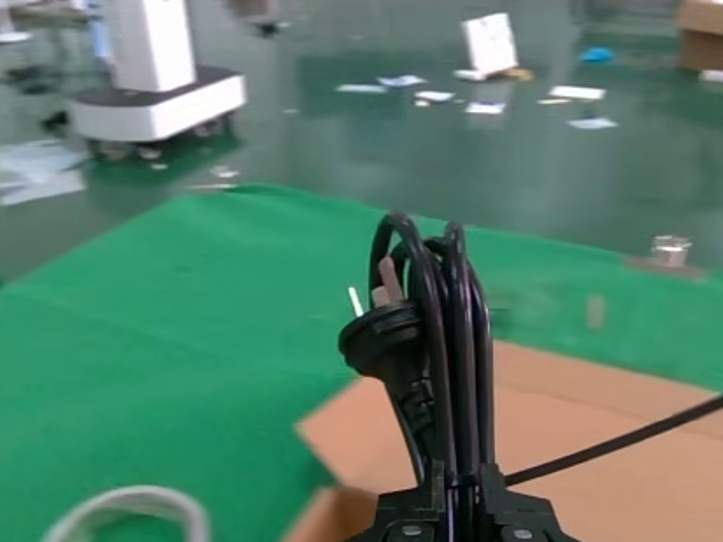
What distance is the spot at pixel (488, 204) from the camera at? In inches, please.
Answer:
Maybe 99.1 in.
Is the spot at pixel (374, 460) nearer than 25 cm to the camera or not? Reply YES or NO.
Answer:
NO
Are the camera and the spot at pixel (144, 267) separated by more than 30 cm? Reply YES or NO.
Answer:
YES
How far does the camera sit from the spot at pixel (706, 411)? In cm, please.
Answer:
Close to 45.7 cm.
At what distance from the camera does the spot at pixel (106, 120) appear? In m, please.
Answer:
Estimated at 2.812 m.
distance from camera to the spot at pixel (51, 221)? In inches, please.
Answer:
The spot at pixel (51, 221) sits about 100.1 in away.
